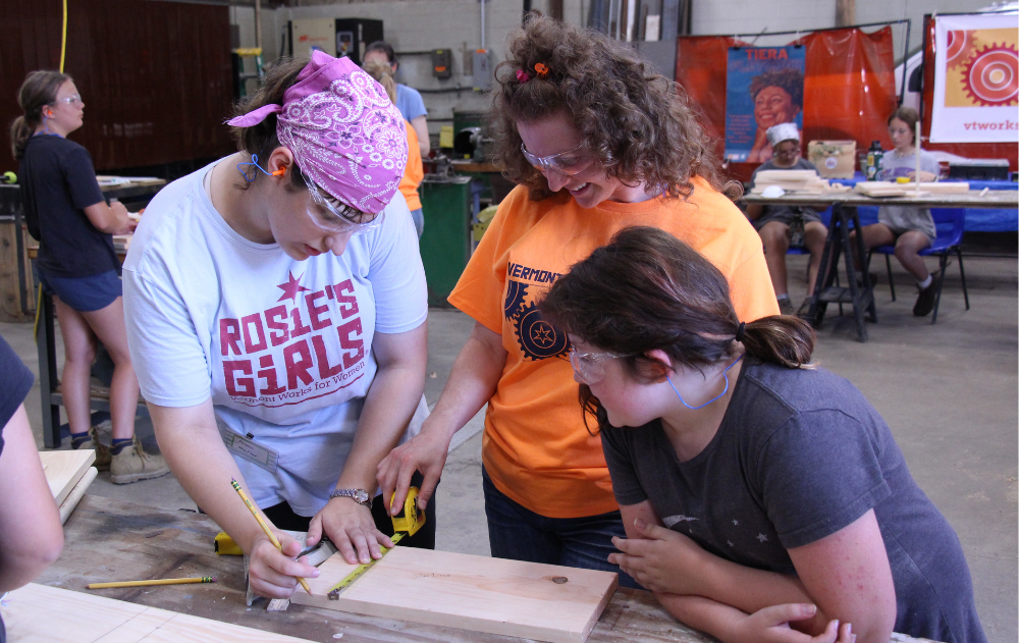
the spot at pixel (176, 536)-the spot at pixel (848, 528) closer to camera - the spot at pixel (848, 528)
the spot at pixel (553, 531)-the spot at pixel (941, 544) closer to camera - the spot at pixel (941, 544)
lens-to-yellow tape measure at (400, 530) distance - 5.4 ft
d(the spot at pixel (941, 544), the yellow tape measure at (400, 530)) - 2.3 ft
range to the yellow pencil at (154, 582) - 4.9 ft
